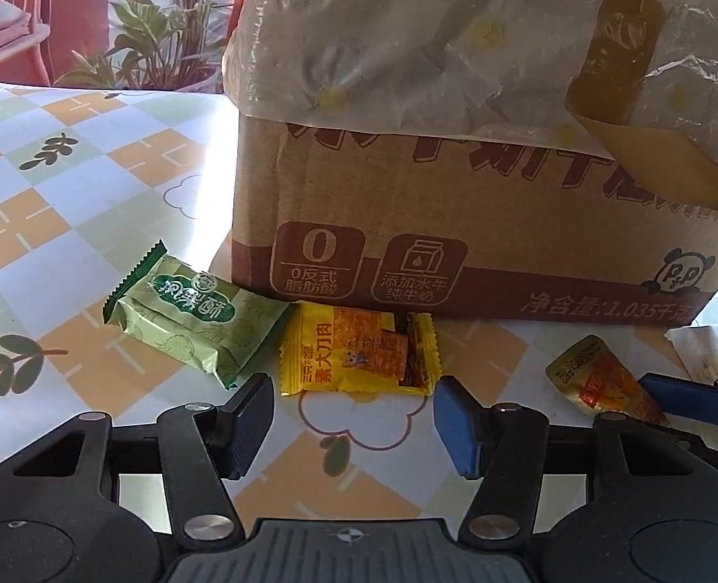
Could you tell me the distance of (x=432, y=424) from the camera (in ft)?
0.634

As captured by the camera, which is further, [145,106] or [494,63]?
[145,106]

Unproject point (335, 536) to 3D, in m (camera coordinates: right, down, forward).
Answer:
(-0.003, 0.033, 0.059)

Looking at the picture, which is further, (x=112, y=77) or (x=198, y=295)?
(x=112, y=77)

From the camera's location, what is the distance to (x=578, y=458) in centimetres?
8.9

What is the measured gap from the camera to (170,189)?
0.263 meters

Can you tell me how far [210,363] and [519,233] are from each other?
13.7cm

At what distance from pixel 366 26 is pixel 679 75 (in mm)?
118

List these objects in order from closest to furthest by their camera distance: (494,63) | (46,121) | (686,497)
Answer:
(686,497) → (494,63) → (46,121)

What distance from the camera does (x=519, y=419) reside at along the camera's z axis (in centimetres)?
9.7

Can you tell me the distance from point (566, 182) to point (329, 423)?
134 mm

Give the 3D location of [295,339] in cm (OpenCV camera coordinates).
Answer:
(-2.7, 2.0, 20.2)

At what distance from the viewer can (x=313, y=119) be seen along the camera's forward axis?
0.149 meters

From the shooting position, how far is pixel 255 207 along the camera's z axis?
17.7cm

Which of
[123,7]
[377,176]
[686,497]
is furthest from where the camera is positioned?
[123,7]

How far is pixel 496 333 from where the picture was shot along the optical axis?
0.238 metres

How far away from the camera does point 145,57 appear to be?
0.732 m

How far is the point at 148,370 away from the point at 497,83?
6.68 inches

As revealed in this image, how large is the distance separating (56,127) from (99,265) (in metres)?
0.160

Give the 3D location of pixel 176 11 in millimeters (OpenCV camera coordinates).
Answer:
(-332, -506, 725)

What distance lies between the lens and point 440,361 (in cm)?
21.1

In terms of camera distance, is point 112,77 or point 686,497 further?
point 112,77

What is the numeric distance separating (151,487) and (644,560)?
0.510ft
